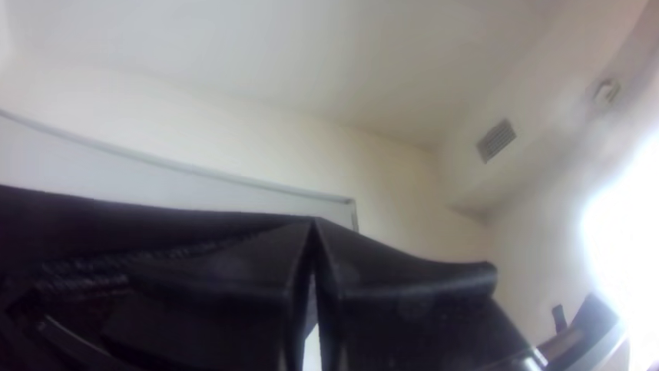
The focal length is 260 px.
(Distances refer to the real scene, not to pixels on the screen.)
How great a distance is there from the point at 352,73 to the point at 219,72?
524 millimetres

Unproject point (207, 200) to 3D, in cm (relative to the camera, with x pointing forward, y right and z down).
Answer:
(77.4, -38.3, 5.3)

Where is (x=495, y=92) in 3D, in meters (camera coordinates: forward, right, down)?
(1.034, 0.808, -0.420)

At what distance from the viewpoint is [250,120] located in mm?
974

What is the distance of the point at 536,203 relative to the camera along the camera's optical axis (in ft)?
3.396

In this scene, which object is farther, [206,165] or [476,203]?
[476,203]

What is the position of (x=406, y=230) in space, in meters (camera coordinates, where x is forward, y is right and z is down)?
(1.103, 0.334, 0.197)

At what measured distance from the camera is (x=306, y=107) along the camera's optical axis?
109.1cm

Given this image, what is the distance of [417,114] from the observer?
3.880 ft

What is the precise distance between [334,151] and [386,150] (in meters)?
0.307

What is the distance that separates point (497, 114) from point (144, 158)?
1462 millimetres

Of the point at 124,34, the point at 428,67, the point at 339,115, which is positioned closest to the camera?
the point at 124,34

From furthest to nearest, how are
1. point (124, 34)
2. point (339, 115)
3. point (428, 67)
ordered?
point (339, 115), point (428, 67), point (124, 34)

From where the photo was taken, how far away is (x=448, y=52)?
88.8 cm

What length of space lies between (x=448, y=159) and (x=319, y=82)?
79.6cm

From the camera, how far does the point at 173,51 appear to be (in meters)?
0.767

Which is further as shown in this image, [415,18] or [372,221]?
[372,221]

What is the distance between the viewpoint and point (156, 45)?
72.4cm

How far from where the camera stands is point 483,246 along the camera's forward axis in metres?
1.315

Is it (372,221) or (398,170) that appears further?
(398,170)

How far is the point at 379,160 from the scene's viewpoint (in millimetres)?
1211

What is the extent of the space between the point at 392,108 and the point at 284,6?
65.8 cm

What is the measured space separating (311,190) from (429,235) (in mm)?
603
